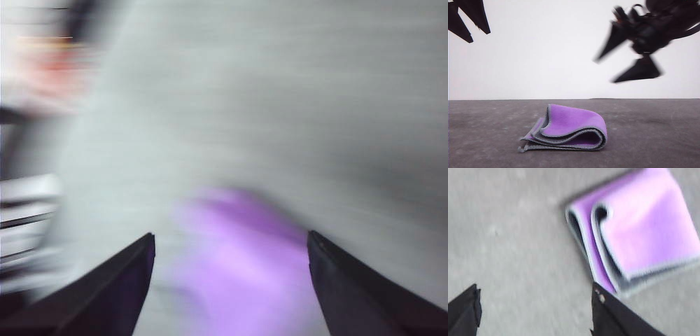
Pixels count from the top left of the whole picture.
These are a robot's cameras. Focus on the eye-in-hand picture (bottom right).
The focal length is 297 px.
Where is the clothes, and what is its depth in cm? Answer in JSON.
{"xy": [639, 225], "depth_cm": 34.0}
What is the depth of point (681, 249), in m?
0.347
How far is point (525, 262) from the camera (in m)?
0.315
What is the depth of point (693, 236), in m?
0.353
